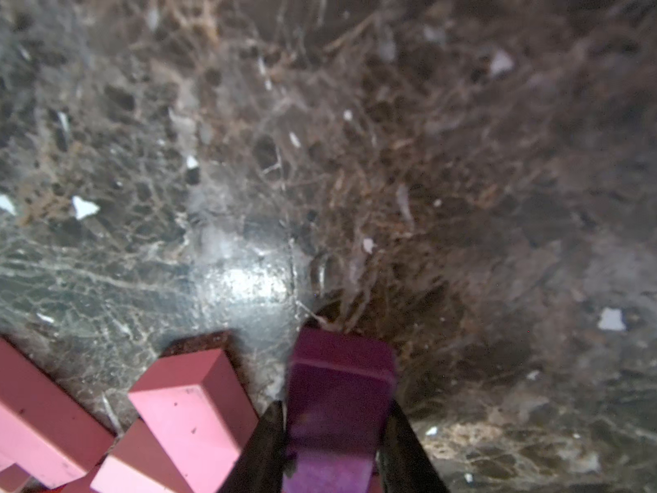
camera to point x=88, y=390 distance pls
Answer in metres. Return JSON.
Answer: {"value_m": 0.113}
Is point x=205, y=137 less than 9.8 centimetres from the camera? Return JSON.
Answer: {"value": true}
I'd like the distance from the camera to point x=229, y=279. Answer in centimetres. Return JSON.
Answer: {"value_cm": 8.4}
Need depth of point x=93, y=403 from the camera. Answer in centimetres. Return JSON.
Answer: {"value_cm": 11.6}
